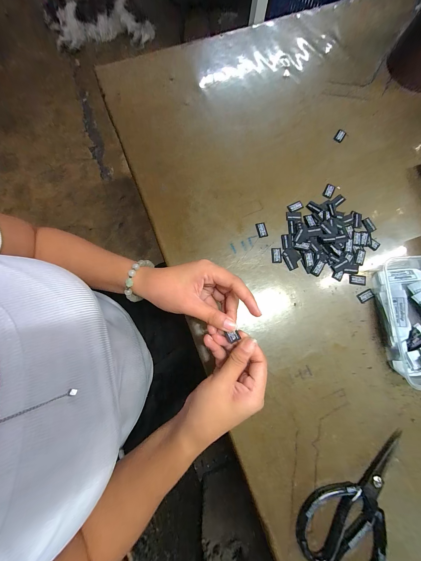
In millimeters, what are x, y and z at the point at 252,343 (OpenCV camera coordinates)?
(46, 68, 223)

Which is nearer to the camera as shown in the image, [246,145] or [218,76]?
[246,145]

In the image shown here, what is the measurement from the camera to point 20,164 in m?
1.246

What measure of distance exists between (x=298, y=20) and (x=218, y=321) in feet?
2.057

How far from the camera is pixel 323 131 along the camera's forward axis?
1.202 ft

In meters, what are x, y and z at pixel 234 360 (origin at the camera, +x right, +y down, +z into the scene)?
(0.026, 0.084, 0.217)

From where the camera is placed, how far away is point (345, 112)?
14.74 inches

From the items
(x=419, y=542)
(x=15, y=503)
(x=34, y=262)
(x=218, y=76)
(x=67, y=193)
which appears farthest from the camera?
(x=67, y=193)

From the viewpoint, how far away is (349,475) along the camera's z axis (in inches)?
10.45

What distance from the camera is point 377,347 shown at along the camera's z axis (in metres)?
0.301

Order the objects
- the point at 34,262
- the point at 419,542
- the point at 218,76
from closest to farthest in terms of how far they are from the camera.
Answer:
1. the point at 34,262
2. the point at 419,542
3. the point at 218,76

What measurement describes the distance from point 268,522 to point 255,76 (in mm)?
760

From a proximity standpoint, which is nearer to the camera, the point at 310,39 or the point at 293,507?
the point at 293,507

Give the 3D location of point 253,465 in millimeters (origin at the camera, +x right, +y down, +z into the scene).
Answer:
(56, 241, 269)

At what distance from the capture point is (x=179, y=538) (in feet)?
1.645

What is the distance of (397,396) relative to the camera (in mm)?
289

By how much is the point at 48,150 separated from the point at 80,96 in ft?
1.303

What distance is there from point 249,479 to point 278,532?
2.49 inches

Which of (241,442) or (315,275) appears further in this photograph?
(315,275)

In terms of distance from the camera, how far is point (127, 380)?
29.0 centimetres

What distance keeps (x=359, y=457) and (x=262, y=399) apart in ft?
0.630

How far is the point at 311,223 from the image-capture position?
33.2cm

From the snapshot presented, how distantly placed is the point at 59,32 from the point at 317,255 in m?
2.421
